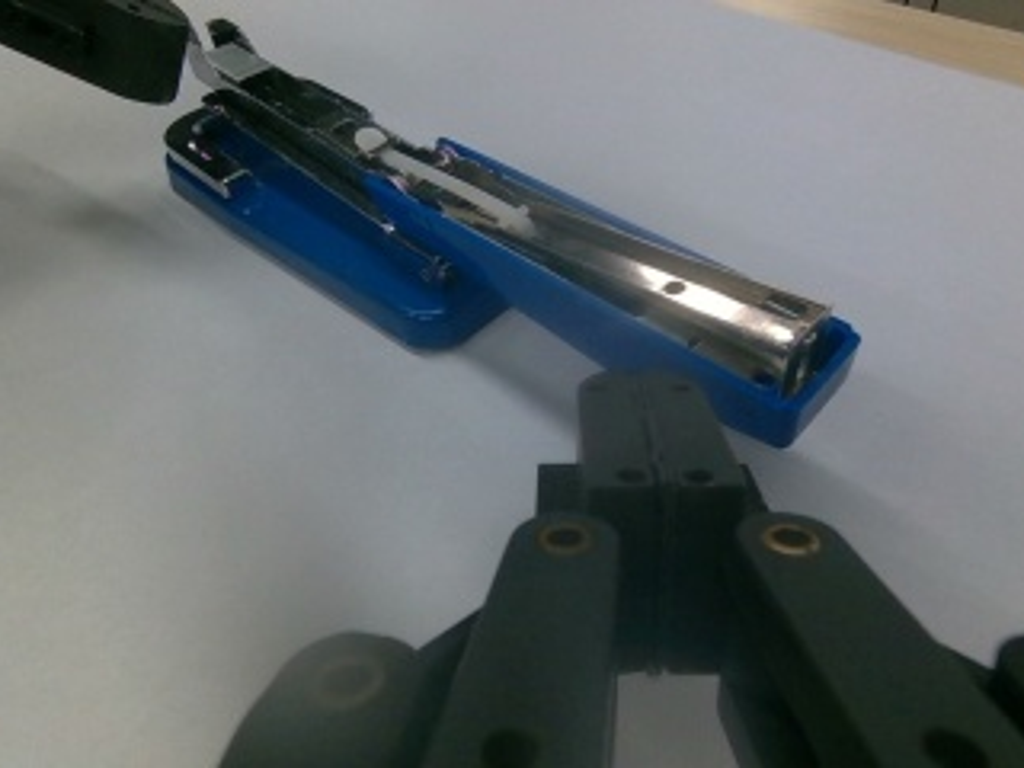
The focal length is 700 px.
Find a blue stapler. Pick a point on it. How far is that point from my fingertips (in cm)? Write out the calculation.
Where the fingertips would meet: pixel (626, 423), depth ≈ 11.2 cm
Blue stapler: pixel (424, 232), depth ≈ 16.0 cm
Ahead = object depth − fingertip depth = 16.0 − 11.2 = 4.8 cm
Right of the fingertips ≈ -4.3 cm
Down from the fingertips ≈ -4.1 cm
Distance = √(ahead² + right² + down²) = √(4.8² + (-4.3)² + (-4.1)²) = 7.6 cm
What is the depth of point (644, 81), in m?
0.256
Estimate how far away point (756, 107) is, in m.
0.240
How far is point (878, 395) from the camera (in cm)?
15.5
